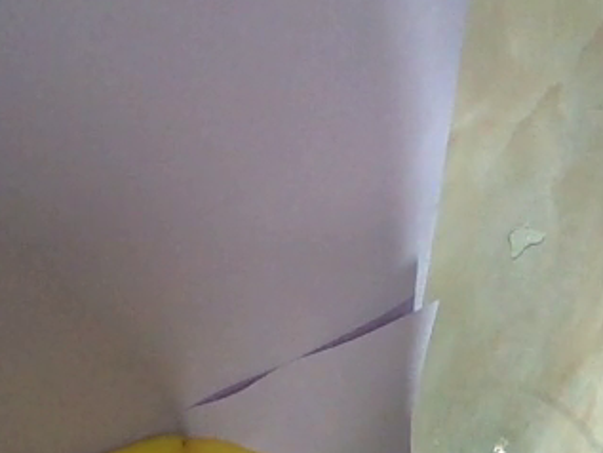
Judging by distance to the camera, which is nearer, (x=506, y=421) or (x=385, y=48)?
(x=385, y=48)

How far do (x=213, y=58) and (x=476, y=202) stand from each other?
0.071 metres

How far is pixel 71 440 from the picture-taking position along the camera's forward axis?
0.260 feet

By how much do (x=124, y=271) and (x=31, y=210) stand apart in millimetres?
14

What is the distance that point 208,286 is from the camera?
0.089 metres

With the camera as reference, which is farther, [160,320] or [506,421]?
[506,421]

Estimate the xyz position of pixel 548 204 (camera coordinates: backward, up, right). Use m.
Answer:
(-0.162, 0.005, 0.050)

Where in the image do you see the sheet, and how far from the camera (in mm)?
(19, 82), 62 mm

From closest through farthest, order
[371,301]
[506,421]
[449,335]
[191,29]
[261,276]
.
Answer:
1. [191,29]
2. [261,276]
3. [371,301]
4. [449,335]
5. [506,421]

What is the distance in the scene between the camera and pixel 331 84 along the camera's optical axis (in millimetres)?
96

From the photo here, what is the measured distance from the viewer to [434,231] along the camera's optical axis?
0.128m

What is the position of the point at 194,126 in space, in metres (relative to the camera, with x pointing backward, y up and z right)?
(-0.080, 0.011, -0.011)

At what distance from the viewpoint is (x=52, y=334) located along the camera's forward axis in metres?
0.073

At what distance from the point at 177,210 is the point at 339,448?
0.061 metres

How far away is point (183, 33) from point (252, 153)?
0.018m

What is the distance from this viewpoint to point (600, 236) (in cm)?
19.3

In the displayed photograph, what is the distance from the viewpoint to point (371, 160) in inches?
4.24

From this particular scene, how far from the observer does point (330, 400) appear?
11.8cm
